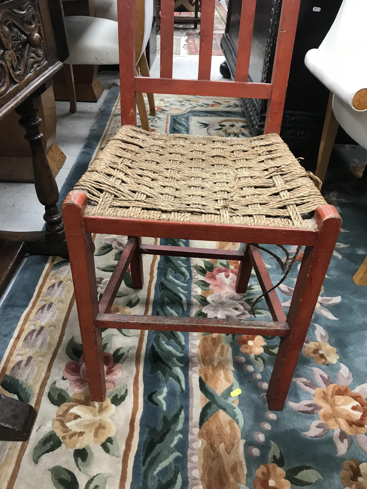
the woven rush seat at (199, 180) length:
0.413 meters
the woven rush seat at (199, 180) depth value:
0.914 meters
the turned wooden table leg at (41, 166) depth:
1.230 meters
